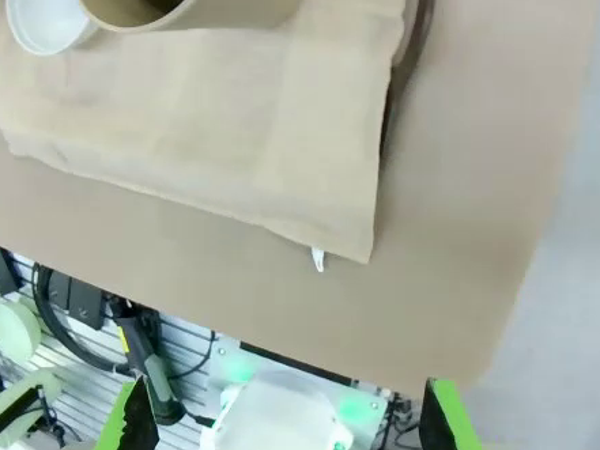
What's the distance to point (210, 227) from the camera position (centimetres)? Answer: 42.2 cm from the camera.
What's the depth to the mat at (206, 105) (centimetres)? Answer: The mat at (206, 105) sits about 37.6 cm away.
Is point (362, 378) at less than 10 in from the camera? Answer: no
